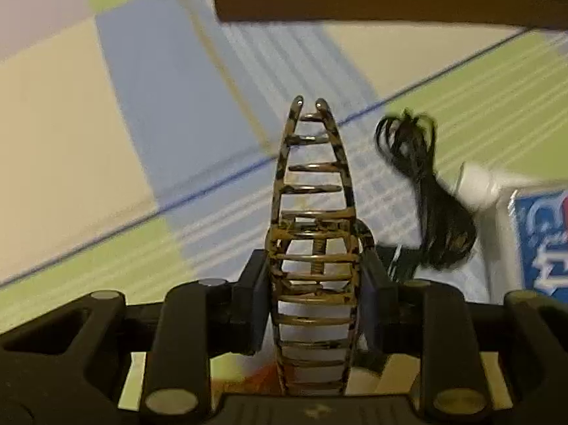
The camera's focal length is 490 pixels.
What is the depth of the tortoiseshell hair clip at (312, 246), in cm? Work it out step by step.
Actual size ≈ 2.7 cm
Edges: (266, 240), (361, 254)
Size in pixels = sqrt((361 - 266)^2 + (254 - 240)^2) = 96 px
Depth = focal length * actual size / size in pixels = 490 * 2.7 / 96 = 13.8 cm
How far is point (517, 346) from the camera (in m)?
0.081
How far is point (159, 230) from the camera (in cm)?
24.7
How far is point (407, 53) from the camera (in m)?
0.319
